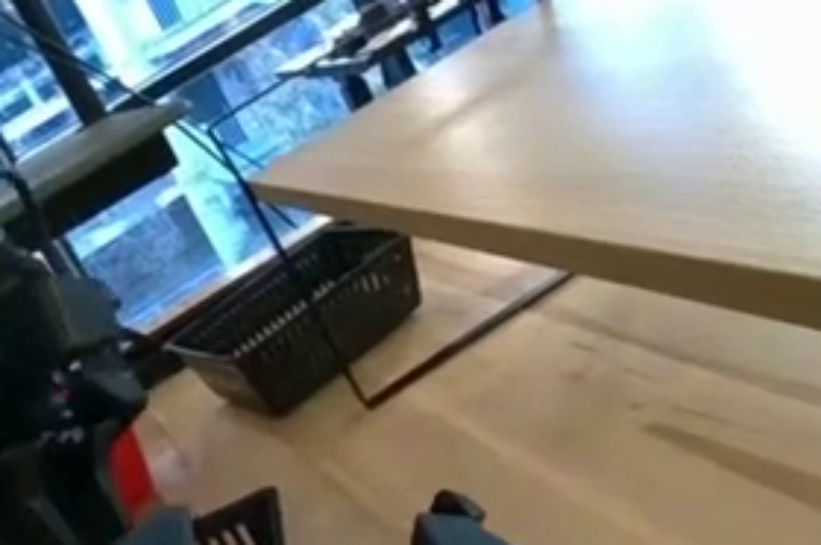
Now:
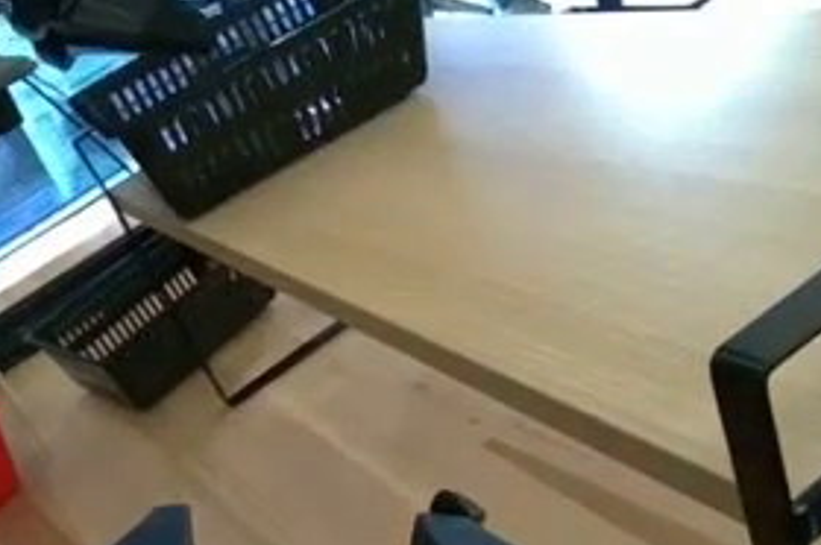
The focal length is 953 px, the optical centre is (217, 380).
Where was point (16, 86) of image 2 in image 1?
[171, 131]
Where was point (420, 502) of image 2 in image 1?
[572, 488]
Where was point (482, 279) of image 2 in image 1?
[624, 176]
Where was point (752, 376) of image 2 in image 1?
out of view
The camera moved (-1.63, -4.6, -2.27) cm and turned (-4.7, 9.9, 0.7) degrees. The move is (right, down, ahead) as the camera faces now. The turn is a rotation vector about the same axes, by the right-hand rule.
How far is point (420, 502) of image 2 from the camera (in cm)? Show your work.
Match in image 1: (572, 488)
Lens distortion: small
Without the rotation = (572, 488) rotated by (4.7, -9.9, -0.7) degrees = (393, 403)
Parallax in y = 403 - 502 = -99 px
Pixels from centre = 403 - 380 = 23 px
Depth = (focal length × move down - pixels from centre × move ahead) / parallax = (953 × (-4.6) - 23 × (-2.27)) / (-99) = (-4383.8 - (-52.21)) / (-99) = -4331.59 / (-99) = 43.8 cm
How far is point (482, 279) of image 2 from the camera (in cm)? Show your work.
Match in image 1: (624, 176)
Lens distortion: small
Without the rotation = (624, 176) rotated by (4.7, -9.9, -0.7) degrees = (444, 103)
Parallax in y = 103 - 279 = -176 px
Pixels from centre = 103 - 380 = -277 px
Depth = (focal length × move down - pixels from centre × move ahead) / parallax = (953 × (-4.6) - (-277) × (-2.27)) / (-176) = (-4383.8 - 628.79) / (-176) = -5012.59 / (-176) = 28.5 cm
